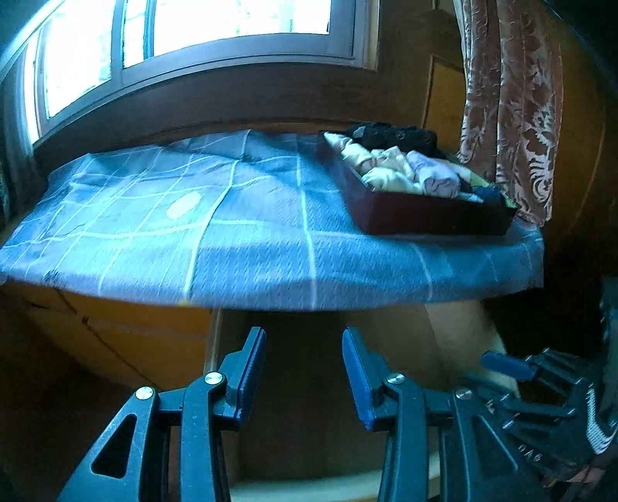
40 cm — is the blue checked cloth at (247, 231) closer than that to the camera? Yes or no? yes
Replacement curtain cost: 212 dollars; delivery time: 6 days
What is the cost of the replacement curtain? The replacement curtain costs 212 dollars.
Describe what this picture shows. A gripper's dark jaws point toward a surface draped with a blue cloth with pale lines, on which a dark red tray of folded fabric items sits near a patterned curtain, with a window behind.
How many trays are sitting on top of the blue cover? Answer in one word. One
